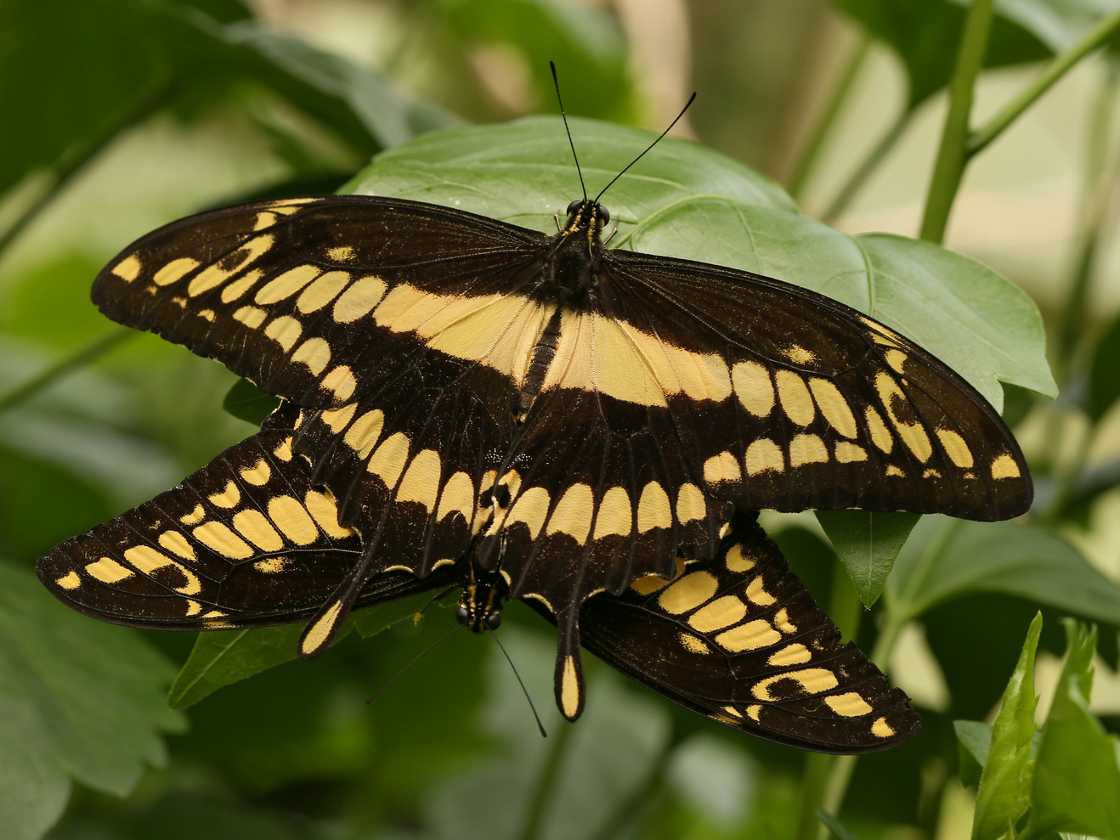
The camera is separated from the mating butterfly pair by 19 cm.
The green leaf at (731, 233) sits 19 cm from the camera.
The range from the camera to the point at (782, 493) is 18 cm.
